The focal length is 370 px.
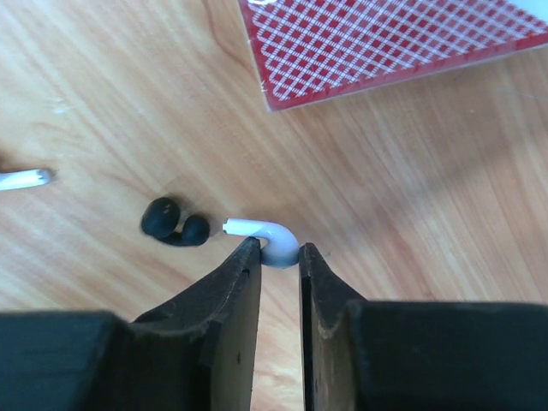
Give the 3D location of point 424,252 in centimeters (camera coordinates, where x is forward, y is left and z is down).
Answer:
(16.6, -7.0, 2.2)

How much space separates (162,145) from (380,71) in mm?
83

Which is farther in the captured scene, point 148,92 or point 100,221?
point 100,221

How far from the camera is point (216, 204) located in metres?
0.154

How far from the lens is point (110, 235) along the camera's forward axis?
0.535 feet

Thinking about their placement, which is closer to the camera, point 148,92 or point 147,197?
point 148,92

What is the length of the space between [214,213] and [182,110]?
45mm

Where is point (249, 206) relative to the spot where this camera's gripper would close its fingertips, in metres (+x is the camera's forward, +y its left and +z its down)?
(0.005, 0.012, -0.017)

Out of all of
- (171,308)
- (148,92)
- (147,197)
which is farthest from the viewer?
(147,197)

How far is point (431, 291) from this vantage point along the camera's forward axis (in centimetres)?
18.0

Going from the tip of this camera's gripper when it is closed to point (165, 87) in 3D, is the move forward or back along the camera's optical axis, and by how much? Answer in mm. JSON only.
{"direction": "back", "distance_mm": 21}

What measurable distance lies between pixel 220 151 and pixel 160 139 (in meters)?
0.022

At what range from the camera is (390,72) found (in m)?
0.104

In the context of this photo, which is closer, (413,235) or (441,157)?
(441,157)

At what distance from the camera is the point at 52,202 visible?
15.5cm

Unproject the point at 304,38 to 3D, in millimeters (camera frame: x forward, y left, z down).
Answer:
(100, -8, -46)

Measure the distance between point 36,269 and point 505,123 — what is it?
0.688 feet

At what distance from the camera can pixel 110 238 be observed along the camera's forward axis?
0.164m

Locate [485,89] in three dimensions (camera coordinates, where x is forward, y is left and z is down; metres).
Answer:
(0.126, -0.076, -0.041)

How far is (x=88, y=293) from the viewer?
18.2 cm

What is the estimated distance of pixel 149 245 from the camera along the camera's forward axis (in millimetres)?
166

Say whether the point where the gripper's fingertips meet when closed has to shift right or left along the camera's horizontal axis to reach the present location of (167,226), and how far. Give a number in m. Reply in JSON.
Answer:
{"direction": "left", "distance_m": 0.043}

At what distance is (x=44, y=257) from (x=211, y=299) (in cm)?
12.1

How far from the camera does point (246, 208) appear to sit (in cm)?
15.5

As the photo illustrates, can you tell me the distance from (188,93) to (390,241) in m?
0.104

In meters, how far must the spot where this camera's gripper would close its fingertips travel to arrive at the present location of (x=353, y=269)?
0.044

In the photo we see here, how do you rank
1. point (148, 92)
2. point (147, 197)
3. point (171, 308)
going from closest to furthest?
point (171, 308) → point (148, 92) → point (147, 197)
